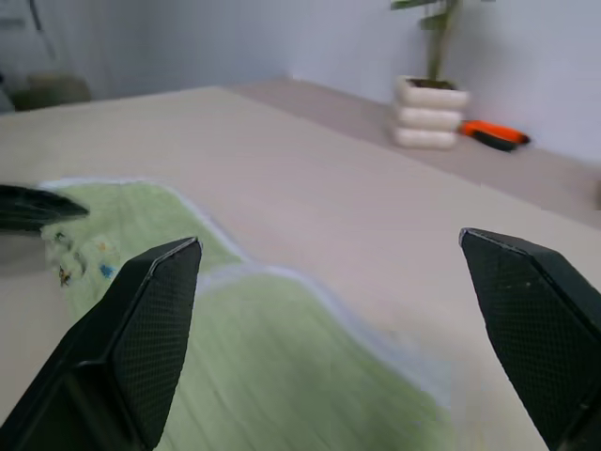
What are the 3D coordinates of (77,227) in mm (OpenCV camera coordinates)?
(-172, 2, 290)

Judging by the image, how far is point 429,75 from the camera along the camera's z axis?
51.1cm

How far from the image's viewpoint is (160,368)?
7.1 centimetres

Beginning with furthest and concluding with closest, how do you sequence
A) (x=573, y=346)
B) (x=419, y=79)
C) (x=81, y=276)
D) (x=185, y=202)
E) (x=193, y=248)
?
(x=419, y=79) > (x=185, y=202) > (x=81, y=276) > (x=193, y=248) > (x=573, y=346)

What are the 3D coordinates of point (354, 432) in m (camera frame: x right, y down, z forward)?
(0.027, 0.095, 0.168)

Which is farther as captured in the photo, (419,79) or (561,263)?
(419,79)

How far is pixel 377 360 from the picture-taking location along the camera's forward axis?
0.667ft

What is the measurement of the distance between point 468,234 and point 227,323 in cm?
15.6

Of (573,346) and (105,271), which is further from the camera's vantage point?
(105,271)

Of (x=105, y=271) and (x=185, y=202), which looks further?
(x=185, y=202)

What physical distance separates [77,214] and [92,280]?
0.072 meters

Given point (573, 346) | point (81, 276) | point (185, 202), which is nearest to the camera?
point (573, 346)

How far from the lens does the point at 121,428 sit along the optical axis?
0.060 m

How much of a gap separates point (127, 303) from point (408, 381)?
6.73 inches

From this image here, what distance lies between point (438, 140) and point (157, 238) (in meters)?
0.398

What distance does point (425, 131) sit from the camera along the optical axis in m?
0.509

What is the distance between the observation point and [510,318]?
3.08 inches

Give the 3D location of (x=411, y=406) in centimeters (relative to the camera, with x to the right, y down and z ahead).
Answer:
(5.7, 8.9, 18.1)

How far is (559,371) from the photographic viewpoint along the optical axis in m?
0.064

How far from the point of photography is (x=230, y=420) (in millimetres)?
169

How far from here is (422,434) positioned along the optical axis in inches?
6.67

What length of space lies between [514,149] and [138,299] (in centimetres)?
58.2

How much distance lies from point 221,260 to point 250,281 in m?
0.035
